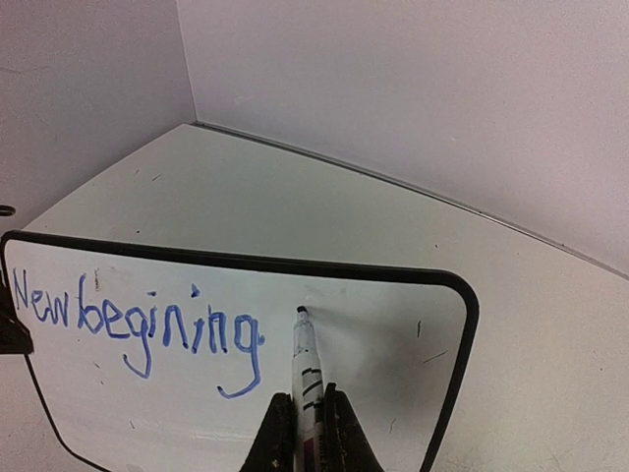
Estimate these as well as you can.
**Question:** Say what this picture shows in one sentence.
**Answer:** A gripper is holding a marker over a black-edged whiteboard that has blue handwriting on it.

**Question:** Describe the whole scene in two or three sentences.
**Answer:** A small whiteboard with a black border lies on a pale surface, with plain light walls behind it. Blue handwriting covers its left part, and a black gripper at the bottom of the view holds a marker with its dark tip pointing at the board. A dark object is partly visible at the left edge.

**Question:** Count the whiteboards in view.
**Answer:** One whiteboard.

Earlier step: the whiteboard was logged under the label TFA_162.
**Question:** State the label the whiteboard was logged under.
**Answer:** The whiteboard was logged under the label TFA_162.

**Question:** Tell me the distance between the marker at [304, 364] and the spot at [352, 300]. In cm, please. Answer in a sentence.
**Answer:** That's roughly 4.5 centimeters.

